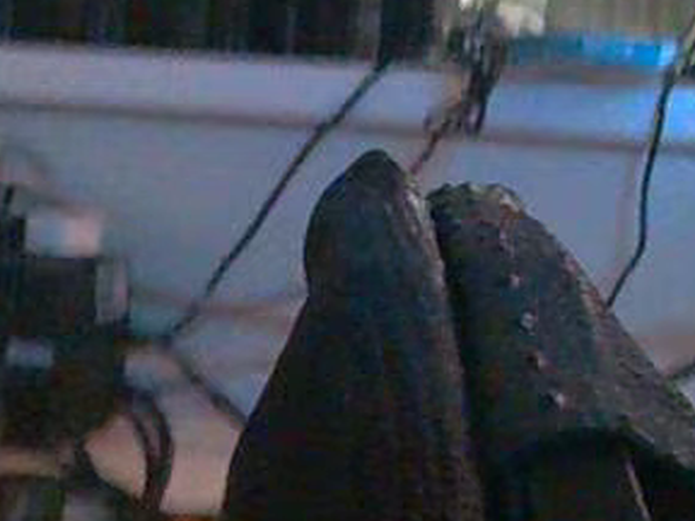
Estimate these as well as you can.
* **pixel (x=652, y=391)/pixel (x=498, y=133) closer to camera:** pixel (x=652, y=391)
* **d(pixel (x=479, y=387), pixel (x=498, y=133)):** 0.527 m
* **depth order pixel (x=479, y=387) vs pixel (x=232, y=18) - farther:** pixel (x=232, y=18)
